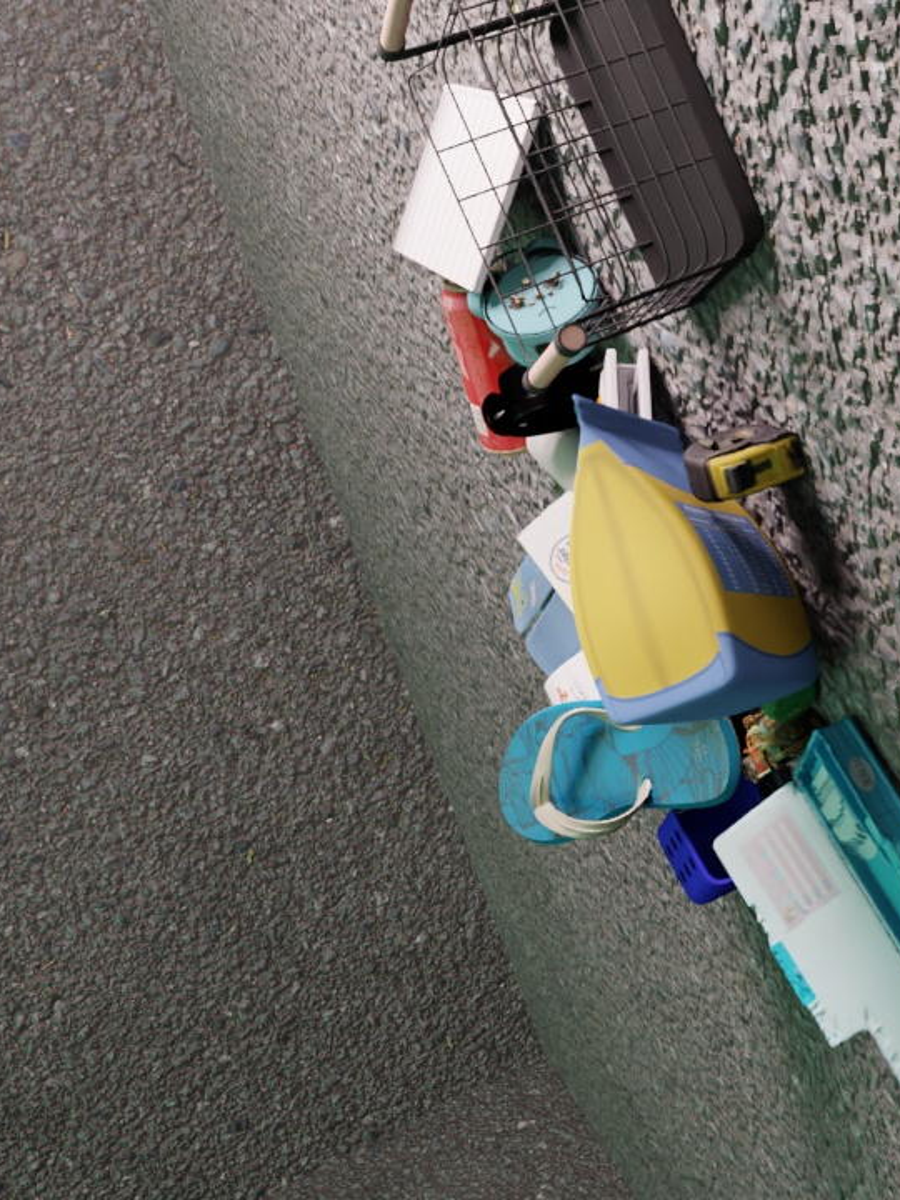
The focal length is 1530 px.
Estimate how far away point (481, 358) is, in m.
1.335
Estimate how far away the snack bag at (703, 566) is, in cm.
99.1
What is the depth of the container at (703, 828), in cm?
129.4
